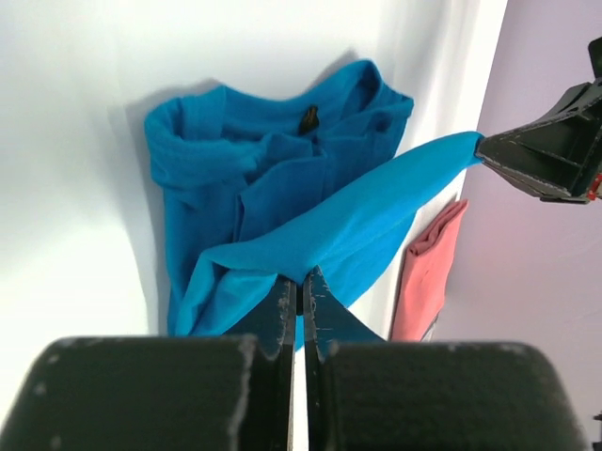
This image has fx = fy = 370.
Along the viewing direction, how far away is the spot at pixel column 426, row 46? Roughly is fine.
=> 37 centimetres
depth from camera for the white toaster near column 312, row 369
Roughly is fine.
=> not in the image
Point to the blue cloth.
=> column 310, row 226
